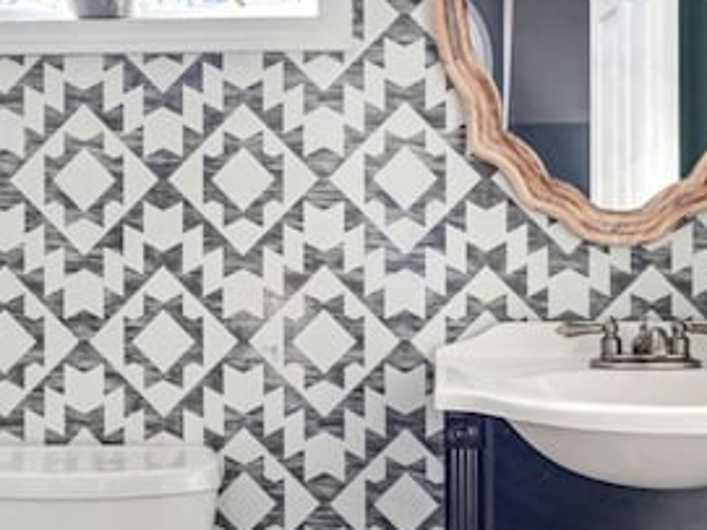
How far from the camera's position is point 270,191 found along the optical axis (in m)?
2.22

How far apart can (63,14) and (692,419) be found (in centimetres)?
133

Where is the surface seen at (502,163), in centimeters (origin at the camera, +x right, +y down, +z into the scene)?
(24, -16, 217)

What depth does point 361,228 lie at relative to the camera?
222 cm

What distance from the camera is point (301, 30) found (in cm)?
219

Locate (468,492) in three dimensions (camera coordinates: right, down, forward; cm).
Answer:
(15, 29, 177)

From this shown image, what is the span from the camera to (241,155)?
2.23 m

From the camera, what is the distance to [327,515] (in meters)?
2.24

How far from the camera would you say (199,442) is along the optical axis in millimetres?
2250

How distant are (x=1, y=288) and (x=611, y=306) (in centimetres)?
100

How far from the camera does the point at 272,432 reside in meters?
2.24

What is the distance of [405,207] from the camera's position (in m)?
2.21

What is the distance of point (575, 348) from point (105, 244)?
785mm

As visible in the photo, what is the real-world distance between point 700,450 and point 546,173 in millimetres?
641

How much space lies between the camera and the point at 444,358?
6.98ft

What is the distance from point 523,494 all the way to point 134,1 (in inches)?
41.0

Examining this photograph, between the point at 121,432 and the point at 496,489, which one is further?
the point at 121,432

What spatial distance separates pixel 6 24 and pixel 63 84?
0.13m

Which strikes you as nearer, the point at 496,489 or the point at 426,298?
the point at 496,489

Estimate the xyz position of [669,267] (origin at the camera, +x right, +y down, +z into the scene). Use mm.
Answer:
(513, 4, 2194)

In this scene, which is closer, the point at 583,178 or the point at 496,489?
the point at 496,489
